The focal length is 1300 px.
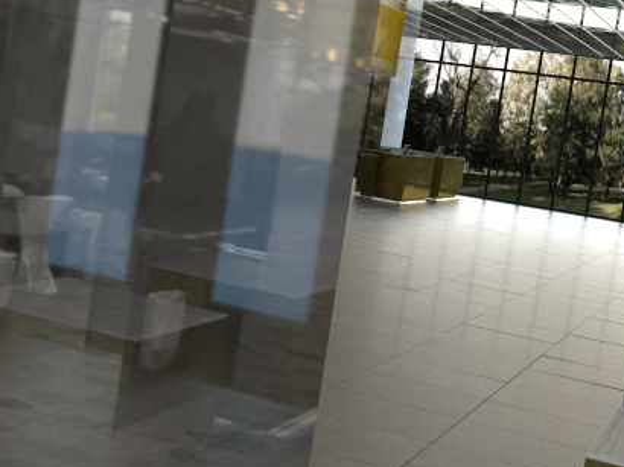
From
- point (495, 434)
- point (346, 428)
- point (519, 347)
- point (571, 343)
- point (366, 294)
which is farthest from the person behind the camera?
point (366, 294)

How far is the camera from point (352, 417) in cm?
1195

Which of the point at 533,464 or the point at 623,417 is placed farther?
the point at 533,464

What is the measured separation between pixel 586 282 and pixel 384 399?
49.5 ft

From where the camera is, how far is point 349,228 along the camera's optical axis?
30.4m

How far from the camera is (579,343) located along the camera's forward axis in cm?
1895

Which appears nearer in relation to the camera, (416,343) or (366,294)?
(416,343)

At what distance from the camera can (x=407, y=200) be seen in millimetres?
43827

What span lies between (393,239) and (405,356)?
560 inches

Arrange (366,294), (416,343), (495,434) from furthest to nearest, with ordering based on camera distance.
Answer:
(366,294), (416,343), (495,434)

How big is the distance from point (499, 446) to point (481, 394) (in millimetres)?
2127

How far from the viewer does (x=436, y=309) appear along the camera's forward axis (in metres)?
19.7

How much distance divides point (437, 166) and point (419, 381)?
110 feet

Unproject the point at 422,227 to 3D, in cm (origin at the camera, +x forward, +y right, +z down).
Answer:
(3427, 262, -20)

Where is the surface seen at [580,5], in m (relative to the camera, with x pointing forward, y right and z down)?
(32.69, 6.19, -5.47)

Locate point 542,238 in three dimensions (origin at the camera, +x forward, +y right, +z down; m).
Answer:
(37.25, 5.93, 0.04)

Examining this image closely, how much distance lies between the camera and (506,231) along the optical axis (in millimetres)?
37320

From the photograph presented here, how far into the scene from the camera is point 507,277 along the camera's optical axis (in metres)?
25.7

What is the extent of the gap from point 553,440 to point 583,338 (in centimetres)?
704

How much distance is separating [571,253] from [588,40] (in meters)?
12.0

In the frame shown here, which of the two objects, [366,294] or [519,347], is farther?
[366,294]

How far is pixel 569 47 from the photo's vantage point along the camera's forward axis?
48.2 m

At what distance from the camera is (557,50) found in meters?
50.7
